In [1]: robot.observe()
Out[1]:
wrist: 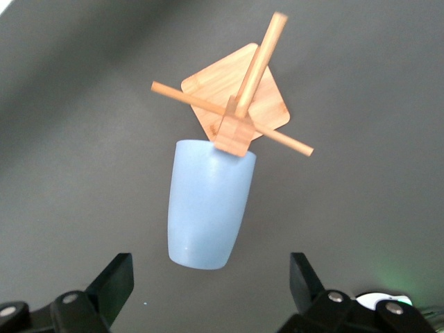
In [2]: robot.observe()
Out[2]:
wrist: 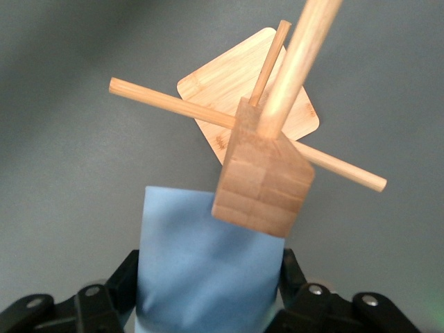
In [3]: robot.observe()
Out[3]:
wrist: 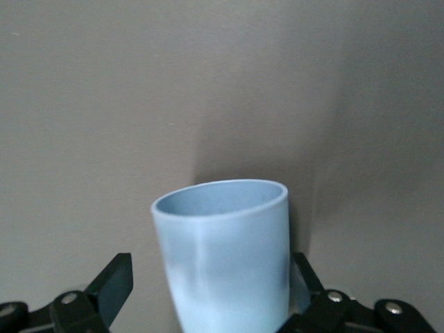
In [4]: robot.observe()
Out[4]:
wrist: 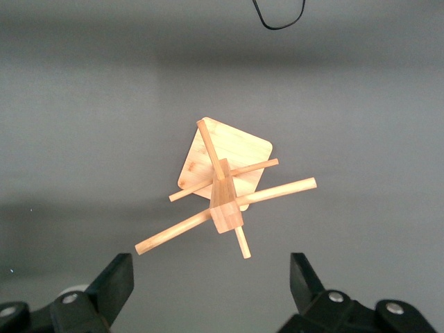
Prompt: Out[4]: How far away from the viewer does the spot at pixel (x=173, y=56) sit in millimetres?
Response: Somewhere near 550 mm.

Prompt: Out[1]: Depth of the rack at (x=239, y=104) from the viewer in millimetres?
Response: The depth is 215 mm.

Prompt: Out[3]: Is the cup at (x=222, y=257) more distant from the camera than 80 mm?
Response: yes

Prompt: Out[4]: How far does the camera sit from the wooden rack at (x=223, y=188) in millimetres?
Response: The camera is 288 mm from the wooden rack at (x=223, y=188).

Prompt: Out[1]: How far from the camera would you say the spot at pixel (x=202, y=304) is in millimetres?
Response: Its depth is about 667 mm.

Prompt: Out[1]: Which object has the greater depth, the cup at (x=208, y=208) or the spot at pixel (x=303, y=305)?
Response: The cup at (x=208, y=208) lies farther out.

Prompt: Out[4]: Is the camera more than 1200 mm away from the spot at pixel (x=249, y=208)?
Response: no

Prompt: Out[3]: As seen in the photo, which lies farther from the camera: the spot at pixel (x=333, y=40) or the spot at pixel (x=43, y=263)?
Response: The spot at pixel (x=43, y=263) is the farther one.

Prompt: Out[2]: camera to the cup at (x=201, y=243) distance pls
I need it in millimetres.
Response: Maybe 115 mm.

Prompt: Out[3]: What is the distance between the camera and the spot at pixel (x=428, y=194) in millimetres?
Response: Around 173 mm.

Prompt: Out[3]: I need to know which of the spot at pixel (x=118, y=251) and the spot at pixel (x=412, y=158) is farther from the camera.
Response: I'd go with the spot at pixel (x=118, y=251).

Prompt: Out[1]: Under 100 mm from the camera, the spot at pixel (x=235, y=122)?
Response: no

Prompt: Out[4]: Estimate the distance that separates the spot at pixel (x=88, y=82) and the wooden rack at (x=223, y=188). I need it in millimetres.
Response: Estimated: 435 mm.

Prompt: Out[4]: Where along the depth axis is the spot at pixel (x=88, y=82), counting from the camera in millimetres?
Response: 554 mm, roughly.

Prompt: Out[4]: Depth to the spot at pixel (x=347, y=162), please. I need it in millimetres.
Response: Somewhere near 584 mm.

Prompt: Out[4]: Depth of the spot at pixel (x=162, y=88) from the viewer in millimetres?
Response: Close to 558 mm.

